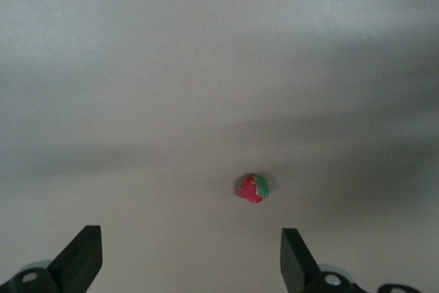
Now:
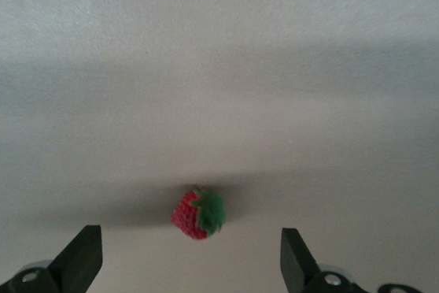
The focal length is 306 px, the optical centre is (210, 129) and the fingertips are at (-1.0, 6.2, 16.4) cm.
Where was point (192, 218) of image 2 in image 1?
[254, 190]
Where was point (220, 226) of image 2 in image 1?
[268, 194]
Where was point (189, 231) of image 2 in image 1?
[253, 197]
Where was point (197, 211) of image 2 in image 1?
[256, 186]
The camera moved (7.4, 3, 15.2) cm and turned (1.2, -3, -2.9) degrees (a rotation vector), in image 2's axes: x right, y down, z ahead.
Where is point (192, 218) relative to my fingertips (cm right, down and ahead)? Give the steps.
In image 1: (254, 190)
Lens distortion: small
Without the rotation = (254, 190) rotated by (-1.2, 3, 2.9) degrees = (267, 200)
Parallax in x = 267 - 192 = 75 px
Pixels from centre = 267 - 210 = 57 px
Depth = (focal length · move right - pixels from centre · move ahead) / parallax = (306 · 7.4 - 57 · 15.2) / 75 = (2264.4 - 866.4) / 75 = 1398 / 75 = 18.6 cm
Right of the camera = (x - centre x) · depth / focal length = (192 - 210) · 18.6 / 306 = -1.1 cm
Down from the camera = (y - centre y) · depth / focal length = (218 - 129) · 18.6 / 306 = 5.4 cm
From the fingertips = (right, down, depth) - fingertips = (-1.1, 5.4, 18.6) - (-1.0, 6.2, 16.4) = (-0.1, -0.8, 2.2) cm
Between the fingers? no
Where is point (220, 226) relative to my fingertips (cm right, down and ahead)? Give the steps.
In image 1: (268, 194)
Lens distortion: small
Without the rotation = (268, 194) rotated by (-1.2, 3, 2.9) degrees = (281, 205)
Parallax in x = 281 - 220 = 61 px
Pixels from centre = 281 - 210 = 71 px
Depth = (focal length · move right - pixels from centre · move ahead) / parallax = (306 · 7.4 - 71 · 15.2) / 61 = (2264.4 - 1079.2) / 61 = 1185.2 / 61 = 19.4 cm
Right of the camera = (x - centre x) · depth / focal length = (220 - 210) · 19.4 / 306 = 0.6 cm
Down from the camera = (y - centre y) · depth / focal length = (226 - 129) · 19.4 / 306 = 6.1 cm
From the fingertips = (right, down, depth) - fingertips = (0.6, 6.1, 19.4) - (-1.0, 6.2, 16.4) = (1.6, -0.1, 3.0) cm
Between the fingers? no
